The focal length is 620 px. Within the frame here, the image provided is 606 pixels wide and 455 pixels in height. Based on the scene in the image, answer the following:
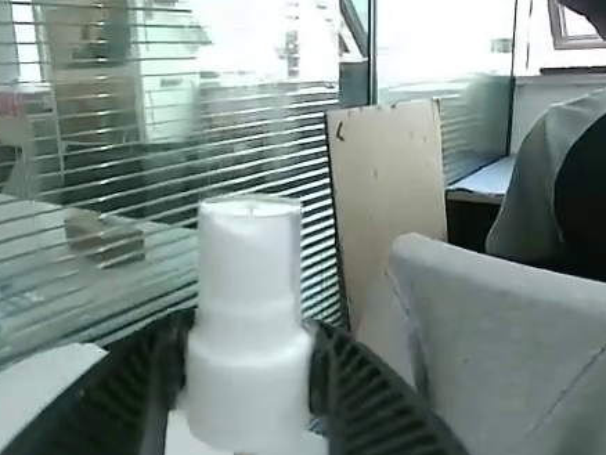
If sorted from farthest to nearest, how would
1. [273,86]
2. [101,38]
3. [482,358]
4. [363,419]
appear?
[273,86]
[101,38]
[482,358]
[363,419]

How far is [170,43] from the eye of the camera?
0.870 metres

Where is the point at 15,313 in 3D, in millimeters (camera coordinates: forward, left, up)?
(755, 355, -106)

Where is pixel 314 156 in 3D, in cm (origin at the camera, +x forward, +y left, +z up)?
(121.0, -2.3, 13.7)

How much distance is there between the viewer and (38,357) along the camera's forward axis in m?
0.761

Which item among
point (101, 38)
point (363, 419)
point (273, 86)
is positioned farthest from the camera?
point (273, 86)

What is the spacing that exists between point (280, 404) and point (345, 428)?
0.089 feet

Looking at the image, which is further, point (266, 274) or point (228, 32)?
point (228, 32)

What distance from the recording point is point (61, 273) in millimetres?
797

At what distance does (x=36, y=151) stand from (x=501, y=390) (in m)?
0.570

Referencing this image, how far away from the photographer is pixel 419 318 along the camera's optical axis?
553 millimetres

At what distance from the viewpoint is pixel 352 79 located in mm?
1270

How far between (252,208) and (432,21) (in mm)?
1491

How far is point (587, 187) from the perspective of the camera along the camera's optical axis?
780 millimetres

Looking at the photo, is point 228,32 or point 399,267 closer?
point 399,267

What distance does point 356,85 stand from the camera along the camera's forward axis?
4.226 ft

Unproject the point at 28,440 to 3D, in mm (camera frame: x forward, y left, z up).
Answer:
(88, 39, -31)

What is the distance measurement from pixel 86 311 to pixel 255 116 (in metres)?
0.432

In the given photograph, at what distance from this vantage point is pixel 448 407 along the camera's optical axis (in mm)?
570

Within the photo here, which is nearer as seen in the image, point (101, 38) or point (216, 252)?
point (216, 252)

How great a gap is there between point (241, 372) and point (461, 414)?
0.490 meters

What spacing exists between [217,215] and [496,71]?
1.901 meters

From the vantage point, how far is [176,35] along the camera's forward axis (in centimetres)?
87.4
